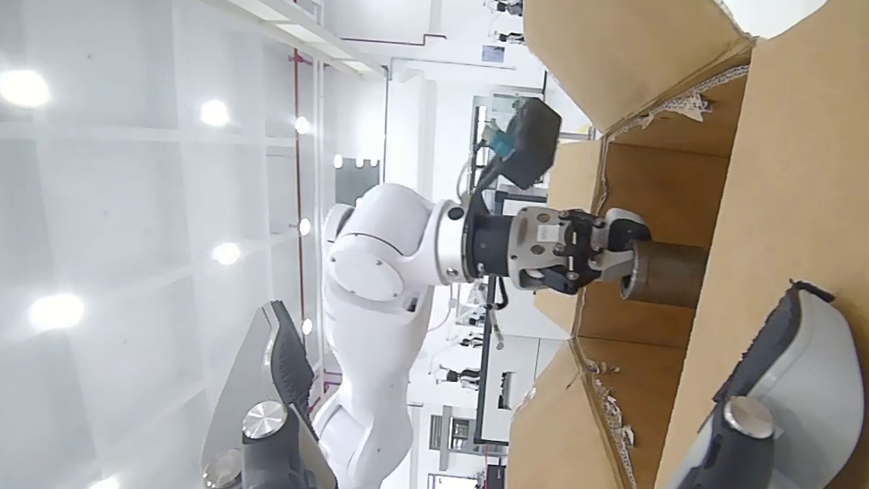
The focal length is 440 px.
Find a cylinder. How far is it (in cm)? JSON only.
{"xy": [659, 277], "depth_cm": 34.7}
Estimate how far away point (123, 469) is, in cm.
355.7
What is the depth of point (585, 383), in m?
0.40
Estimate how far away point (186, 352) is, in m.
4.08
